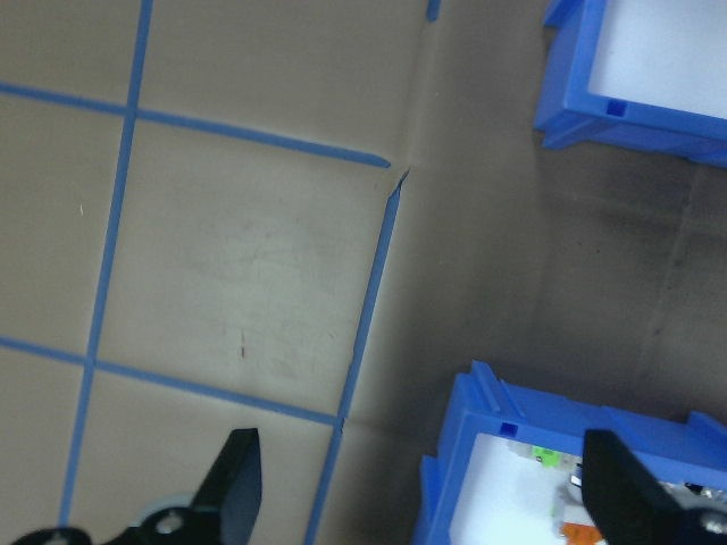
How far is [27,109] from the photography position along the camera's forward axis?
47.1 cm

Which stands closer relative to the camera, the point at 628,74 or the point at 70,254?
the point at 628,74

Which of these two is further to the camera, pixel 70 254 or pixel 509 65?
pixel 70 254

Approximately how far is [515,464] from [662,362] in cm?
15.4

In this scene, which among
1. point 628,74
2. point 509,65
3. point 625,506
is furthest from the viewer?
point 509,65

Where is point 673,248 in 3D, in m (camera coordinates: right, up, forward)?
(0.255, 0.021, 0.439)

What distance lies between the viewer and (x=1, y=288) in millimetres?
493

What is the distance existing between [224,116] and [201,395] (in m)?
0.25

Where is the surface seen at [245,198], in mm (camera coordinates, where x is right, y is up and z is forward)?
(-108, 66, 464)

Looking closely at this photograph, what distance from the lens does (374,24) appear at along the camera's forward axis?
439mm

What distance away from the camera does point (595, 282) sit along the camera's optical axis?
0.45 meters

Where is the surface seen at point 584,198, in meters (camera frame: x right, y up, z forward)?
(0.181, 0.063, 0.440)

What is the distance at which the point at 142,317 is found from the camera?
19.08 inches

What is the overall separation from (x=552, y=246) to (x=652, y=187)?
93 millimetres

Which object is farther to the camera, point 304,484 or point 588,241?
point 304,484

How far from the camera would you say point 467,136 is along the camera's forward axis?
1.452ft

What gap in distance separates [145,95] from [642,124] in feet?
1.29

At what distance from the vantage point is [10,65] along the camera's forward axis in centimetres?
46.8

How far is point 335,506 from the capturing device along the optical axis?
490 mm

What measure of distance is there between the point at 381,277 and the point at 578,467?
8.80 inches

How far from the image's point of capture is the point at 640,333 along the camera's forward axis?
44.9cm

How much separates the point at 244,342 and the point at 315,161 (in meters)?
0.17

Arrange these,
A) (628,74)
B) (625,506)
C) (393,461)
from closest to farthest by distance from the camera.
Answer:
(625,506) → (628,74) → (393,461)
